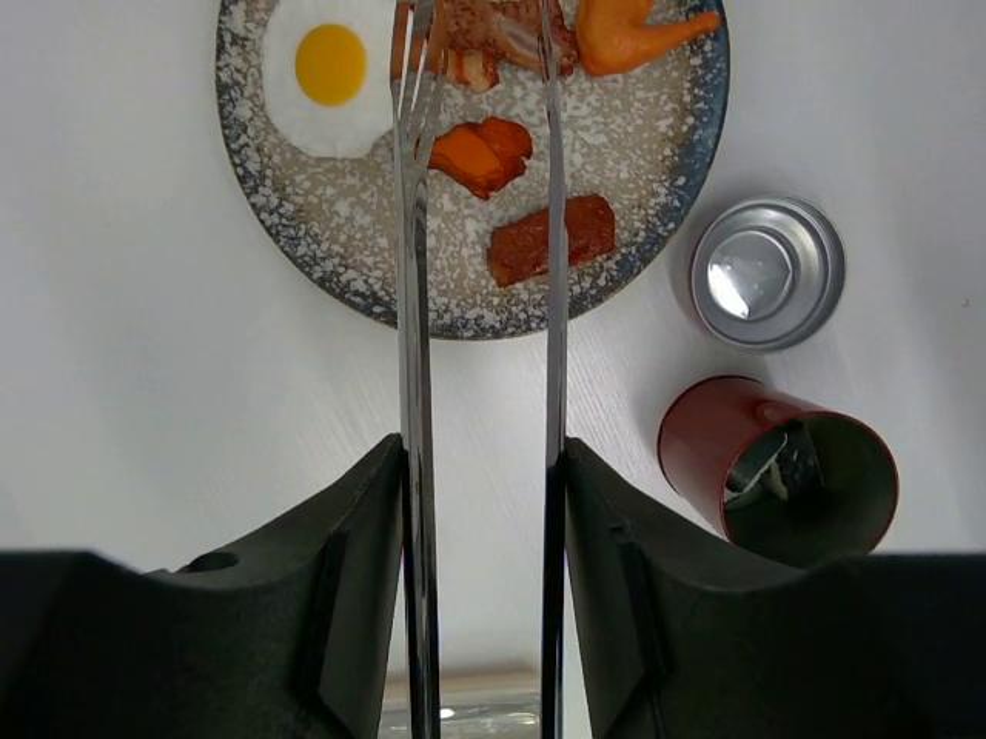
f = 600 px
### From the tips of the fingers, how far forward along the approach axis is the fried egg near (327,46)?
24.3 centimeters

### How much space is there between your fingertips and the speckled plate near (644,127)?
25.8 centimeters

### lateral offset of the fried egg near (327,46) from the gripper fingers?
Left 8.6 centimeters

